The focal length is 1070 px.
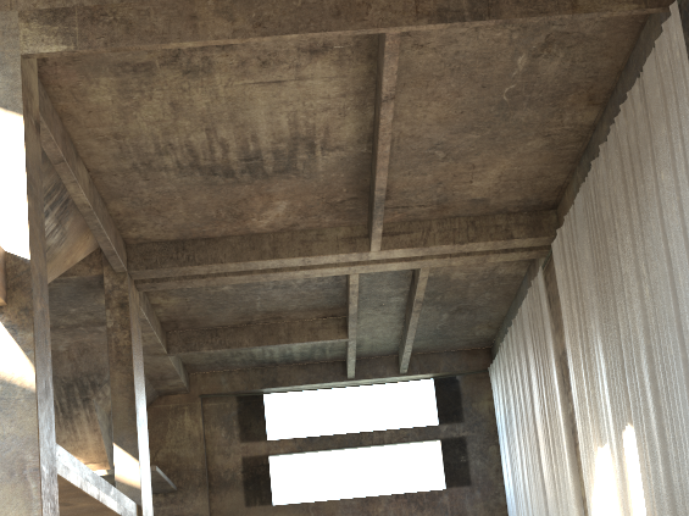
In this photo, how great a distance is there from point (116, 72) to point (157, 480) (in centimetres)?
1345

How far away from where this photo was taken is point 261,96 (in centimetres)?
1607

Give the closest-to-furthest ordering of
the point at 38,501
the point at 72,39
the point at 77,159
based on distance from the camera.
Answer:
the point at 38,501
the point at 72,39
the point at 77,159

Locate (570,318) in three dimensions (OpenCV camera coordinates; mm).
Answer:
(4059, 1084, 19314)

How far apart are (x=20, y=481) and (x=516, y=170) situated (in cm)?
1064

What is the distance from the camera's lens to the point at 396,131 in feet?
57.0

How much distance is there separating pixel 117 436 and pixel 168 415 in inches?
374

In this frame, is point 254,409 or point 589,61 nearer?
point 589,61

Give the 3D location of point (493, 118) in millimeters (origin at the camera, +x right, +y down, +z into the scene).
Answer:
(2317, -2109, 17280)

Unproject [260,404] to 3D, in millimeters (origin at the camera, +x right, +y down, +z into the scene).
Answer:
(-2299, 3952, 29081)

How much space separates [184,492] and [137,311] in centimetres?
866

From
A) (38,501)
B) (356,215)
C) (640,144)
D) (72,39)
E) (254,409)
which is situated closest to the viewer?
(38,501)

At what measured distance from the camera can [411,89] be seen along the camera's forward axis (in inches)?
640

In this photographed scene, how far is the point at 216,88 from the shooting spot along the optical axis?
51.6 ft

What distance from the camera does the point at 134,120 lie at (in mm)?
16341

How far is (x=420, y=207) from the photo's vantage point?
20.2 metres

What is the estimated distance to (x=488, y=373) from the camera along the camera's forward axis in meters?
29.4

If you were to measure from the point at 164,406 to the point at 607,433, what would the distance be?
14.8 metres

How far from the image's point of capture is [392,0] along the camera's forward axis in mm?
13811

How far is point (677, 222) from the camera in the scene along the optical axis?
1355 cm

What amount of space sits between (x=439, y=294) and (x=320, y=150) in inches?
313

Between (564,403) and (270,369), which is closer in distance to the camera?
(564,403)

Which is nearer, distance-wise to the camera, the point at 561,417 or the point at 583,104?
the point at 583,104
